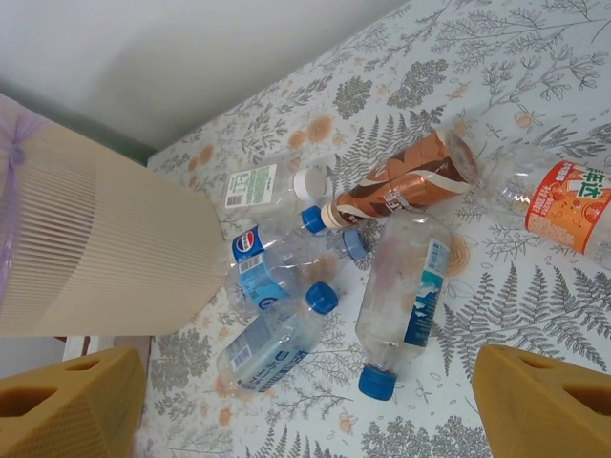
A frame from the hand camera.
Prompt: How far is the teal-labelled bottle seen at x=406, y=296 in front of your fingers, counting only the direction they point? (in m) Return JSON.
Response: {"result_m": 0.184}

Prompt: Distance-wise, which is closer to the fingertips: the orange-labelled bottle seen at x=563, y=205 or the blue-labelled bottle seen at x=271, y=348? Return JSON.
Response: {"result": "orange-labelled bottle"}

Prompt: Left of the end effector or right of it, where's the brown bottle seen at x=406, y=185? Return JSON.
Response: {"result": "right"}

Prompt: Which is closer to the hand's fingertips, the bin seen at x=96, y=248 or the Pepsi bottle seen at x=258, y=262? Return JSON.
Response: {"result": "Pepsi bottle"}

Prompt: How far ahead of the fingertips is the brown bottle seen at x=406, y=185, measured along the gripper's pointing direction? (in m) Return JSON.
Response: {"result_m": 0.247}

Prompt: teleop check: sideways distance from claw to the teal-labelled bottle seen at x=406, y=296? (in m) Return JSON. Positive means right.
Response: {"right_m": 0.082}

